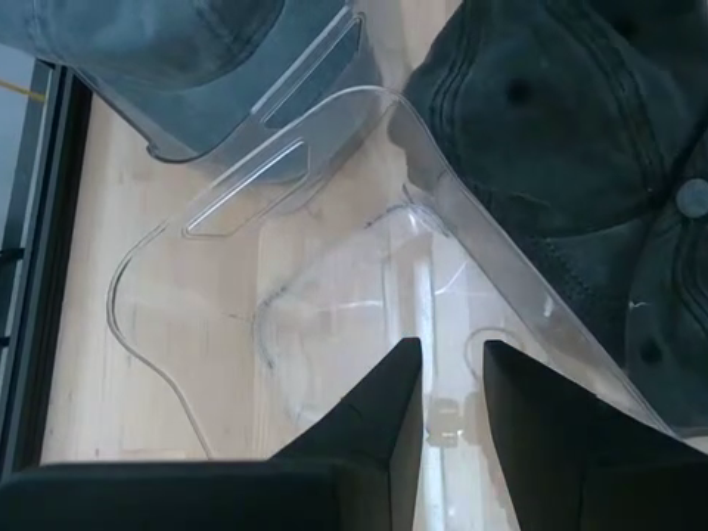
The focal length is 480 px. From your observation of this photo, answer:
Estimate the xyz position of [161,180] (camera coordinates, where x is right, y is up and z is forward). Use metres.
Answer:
(-0.145, 0.064, 0.379)

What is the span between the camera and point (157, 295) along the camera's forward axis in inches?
13.98

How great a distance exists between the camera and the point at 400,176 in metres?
0.317

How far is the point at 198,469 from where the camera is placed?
36 millimetres

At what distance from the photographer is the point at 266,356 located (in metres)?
0.317

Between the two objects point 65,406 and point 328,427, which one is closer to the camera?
point 328,427

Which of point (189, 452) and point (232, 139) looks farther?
point (189, 452)

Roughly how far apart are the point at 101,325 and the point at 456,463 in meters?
0.269

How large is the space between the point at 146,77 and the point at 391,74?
0.511 feet

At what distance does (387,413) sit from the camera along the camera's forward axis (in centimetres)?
6.9

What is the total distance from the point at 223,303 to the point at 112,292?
93 millimetres

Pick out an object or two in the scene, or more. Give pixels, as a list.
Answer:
- clear plastic stand [325,266]

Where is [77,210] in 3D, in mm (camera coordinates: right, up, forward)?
(-216, 43, 398)

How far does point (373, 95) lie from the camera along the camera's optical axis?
321 millimetres

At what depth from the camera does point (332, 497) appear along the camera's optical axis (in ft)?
0.116

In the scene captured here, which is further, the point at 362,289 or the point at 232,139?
the point at 362,289

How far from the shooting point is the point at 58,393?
1.185ft

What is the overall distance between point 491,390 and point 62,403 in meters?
0.360
